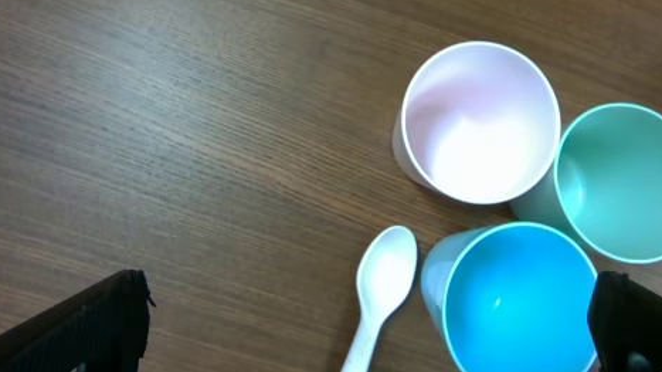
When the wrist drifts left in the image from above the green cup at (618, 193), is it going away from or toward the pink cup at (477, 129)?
toward
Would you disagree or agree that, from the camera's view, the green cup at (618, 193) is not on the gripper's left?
agree
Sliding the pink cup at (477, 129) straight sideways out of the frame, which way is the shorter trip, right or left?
right
